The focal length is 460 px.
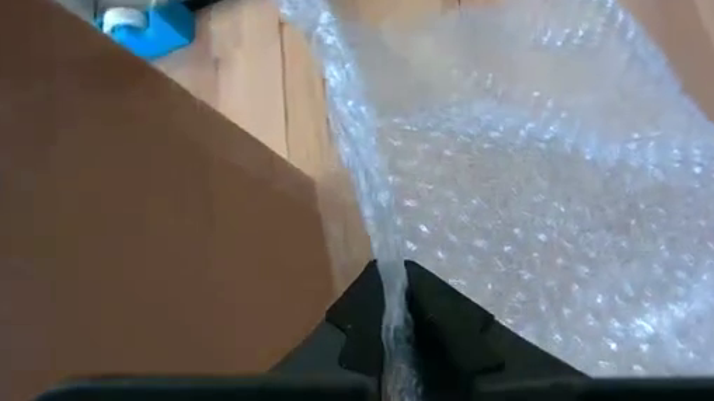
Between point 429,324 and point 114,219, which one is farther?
point 114,219

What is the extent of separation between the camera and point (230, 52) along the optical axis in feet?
1.723

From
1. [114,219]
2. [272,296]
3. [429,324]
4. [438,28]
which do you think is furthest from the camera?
[438,28]

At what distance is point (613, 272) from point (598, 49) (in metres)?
0.180

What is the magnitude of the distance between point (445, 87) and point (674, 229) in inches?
7.99

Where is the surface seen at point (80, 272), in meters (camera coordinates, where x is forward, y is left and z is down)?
(0.167, 0.103, 0.027)

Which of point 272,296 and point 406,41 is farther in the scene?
point 406,41

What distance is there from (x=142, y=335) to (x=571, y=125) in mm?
325

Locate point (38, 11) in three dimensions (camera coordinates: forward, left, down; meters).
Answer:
(0.180, 0.129, -0.076)

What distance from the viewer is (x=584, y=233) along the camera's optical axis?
0.327 meters

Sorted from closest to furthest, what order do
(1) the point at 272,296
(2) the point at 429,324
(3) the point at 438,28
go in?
(2) the point at 429,324
(1) the point at 272,296
(3) the point at 438,28

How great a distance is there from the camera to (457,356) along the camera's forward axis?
6.3 cm

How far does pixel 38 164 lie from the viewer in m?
0.164

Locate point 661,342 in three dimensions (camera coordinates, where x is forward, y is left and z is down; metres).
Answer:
(0.287, -0.193, 0.090)

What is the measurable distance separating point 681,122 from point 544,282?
0.498 ft

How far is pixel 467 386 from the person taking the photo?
0.194 ft

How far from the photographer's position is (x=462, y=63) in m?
0.404

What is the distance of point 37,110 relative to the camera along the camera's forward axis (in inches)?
6.65

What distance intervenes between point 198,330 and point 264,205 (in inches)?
4.71

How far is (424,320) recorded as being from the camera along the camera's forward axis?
0.078m

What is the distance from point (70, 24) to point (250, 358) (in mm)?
185

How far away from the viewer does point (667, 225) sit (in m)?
0.308

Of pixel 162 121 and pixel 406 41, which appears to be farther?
pixel 406 41
